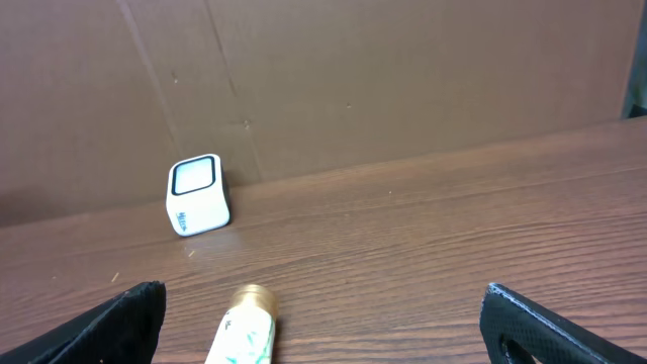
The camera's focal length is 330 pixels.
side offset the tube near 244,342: Left by 6.3 cm
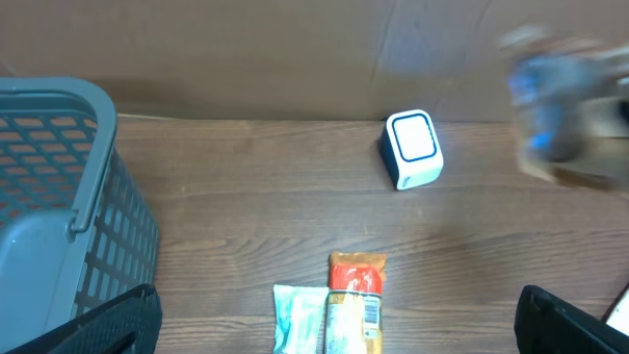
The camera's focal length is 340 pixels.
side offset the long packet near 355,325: Right by 2.9 cm
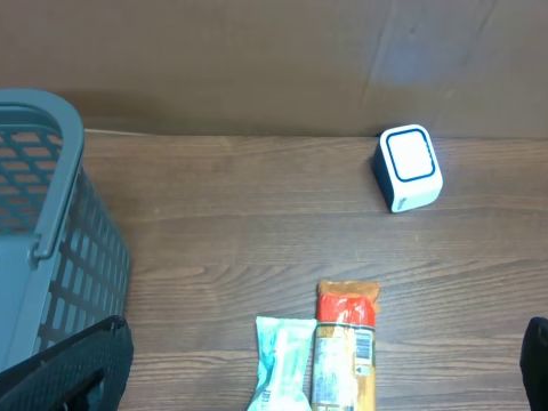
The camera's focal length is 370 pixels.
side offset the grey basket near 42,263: Left by 22.7 cm
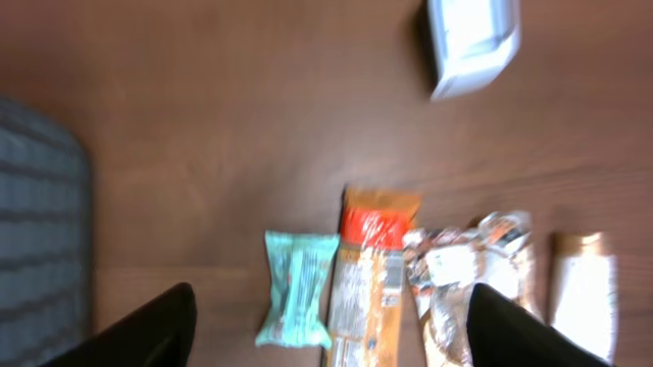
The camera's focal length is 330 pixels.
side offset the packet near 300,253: Left by 3.2 cm
